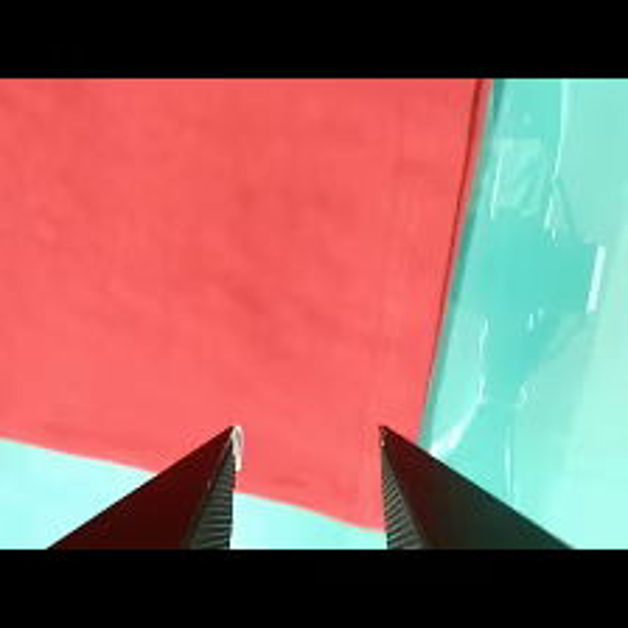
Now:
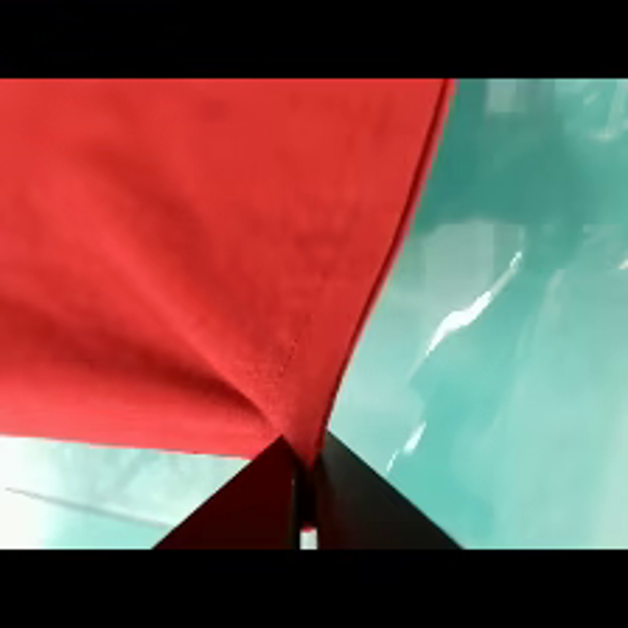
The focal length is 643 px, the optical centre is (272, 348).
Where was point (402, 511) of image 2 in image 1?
on the gripper
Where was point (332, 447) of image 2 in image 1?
on the gripper
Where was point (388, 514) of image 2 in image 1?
on the gripper
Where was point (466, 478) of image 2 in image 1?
out of view
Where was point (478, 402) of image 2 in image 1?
out of view
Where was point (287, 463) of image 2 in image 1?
on the gripper
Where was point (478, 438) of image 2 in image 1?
out of view
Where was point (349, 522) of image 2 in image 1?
on the gripper
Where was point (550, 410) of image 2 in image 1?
out of view
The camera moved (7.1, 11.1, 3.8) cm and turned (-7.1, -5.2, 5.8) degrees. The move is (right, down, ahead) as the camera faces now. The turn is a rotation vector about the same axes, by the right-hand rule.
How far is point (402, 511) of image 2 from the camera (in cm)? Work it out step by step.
Match in image 1: it moves with the camera, so can't triangulate
Estimated depth ~ 11.9 cm
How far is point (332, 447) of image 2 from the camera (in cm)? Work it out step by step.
Match in image 1: it moves with the camera, so can't triangulate
Estimated depth ~ 15.3 cm
